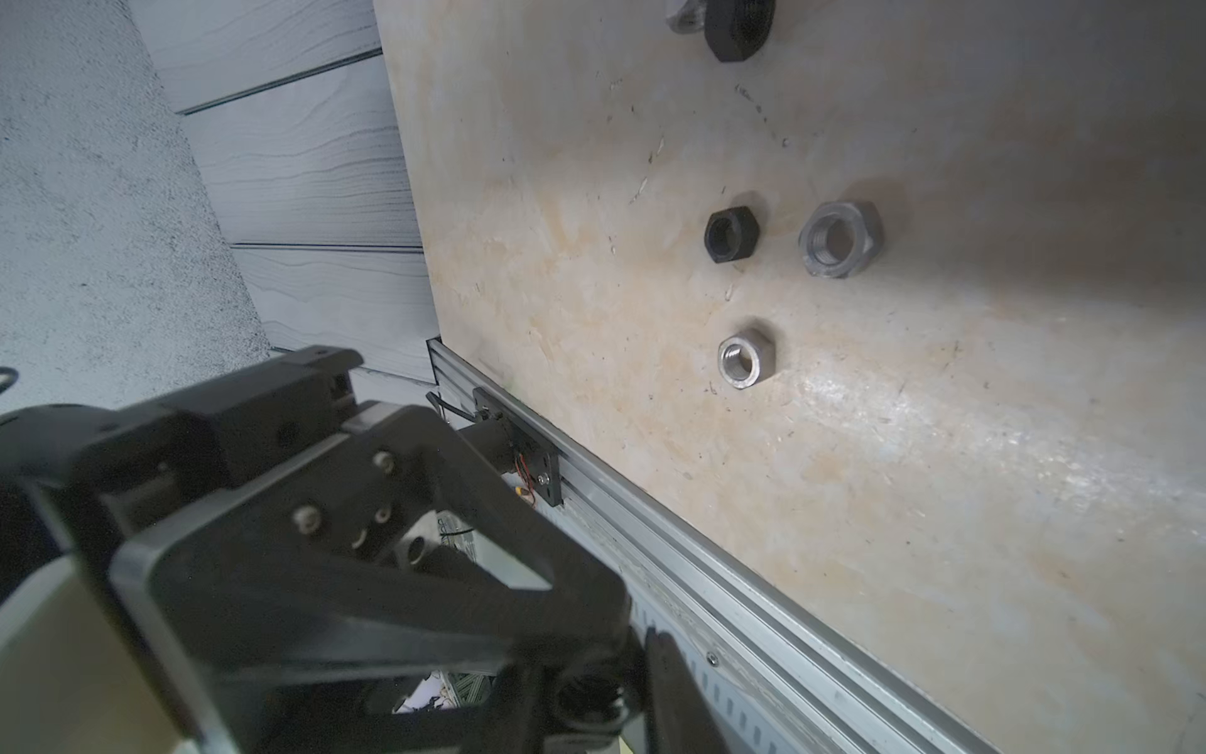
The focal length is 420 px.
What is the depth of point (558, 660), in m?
0.082
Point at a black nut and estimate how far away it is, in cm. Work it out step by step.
Position in the image: (730, 237)
Endpoints: (704, 241), (759, 227)
Size in the image = sqrt((759 - 704)^2 + (241 - 227)^2) = 57 px
True size: about 2.4 cm
Distance = focal length * true size / size in the image = 420 * 2.4 / 57 = 17.7 cm
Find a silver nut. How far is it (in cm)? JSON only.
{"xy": [843, 229], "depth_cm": 15.2}
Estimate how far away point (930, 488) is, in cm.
15.8
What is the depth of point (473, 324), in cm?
52.0
